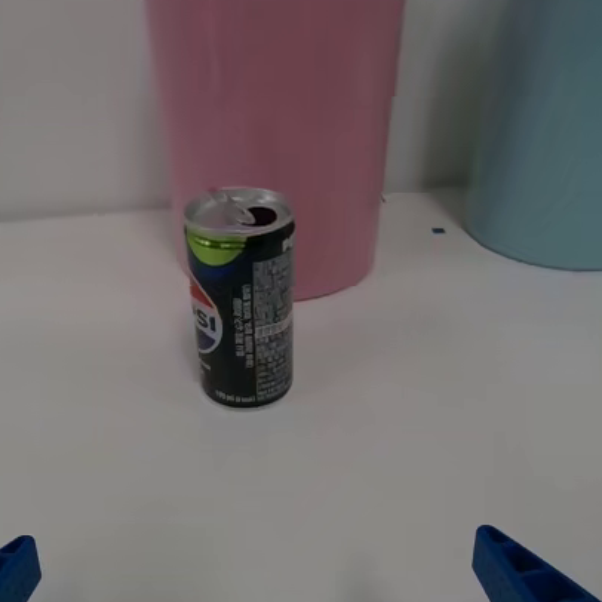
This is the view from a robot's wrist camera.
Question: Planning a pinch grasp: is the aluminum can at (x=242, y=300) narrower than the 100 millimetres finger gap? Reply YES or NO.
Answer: YES

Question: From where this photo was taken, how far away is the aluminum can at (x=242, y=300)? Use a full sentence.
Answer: The aluminum can at (x=242, y=300) has a depth from the camera of 0.273 metres.

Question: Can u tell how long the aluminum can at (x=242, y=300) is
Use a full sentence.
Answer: The real-world length of the aluminum can at (x=242, y=300) comes to approximately 0.112 metres.

